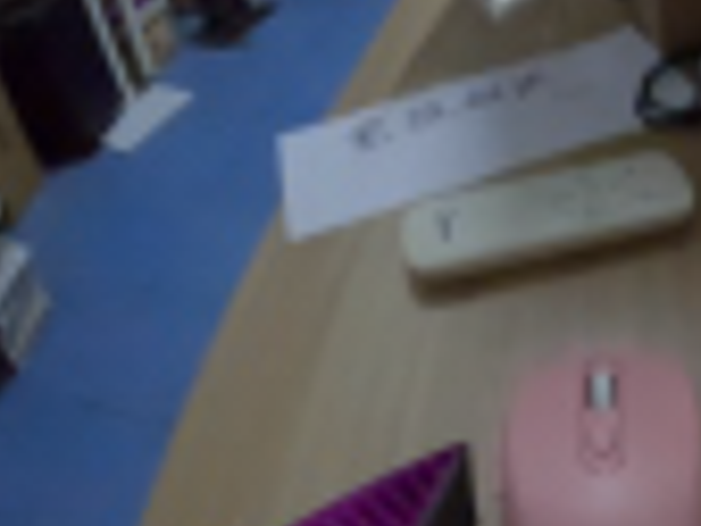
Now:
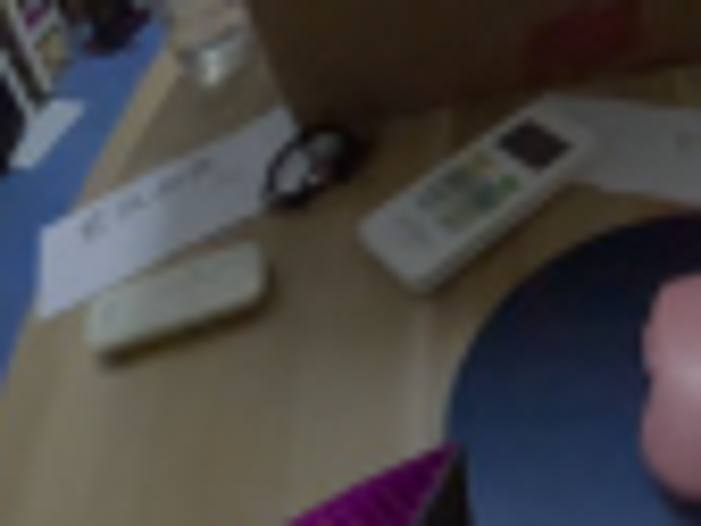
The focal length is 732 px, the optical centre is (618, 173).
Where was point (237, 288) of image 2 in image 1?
[662, 198]
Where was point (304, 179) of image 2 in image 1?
[695, 99]
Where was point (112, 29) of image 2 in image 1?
[228, 20]
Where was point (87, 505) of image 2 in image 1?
hidden
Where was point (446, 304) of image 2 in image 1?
out of view
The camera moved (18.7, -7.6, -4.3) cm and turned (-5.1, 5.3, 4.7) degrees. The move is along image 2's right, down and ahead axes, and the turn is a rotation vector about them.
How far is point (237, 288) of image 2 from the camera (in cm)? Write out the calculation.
Match in image 1: (662, 198)
Lens distortion: too large to triangulate
Depth by eye ~ 34.0 cm
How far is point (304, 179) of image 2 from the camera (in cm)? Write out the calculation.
Match in image 1: (695, 99)
Lens distortion: too large to triangulate
Depth by eye ~ 40.7 cm
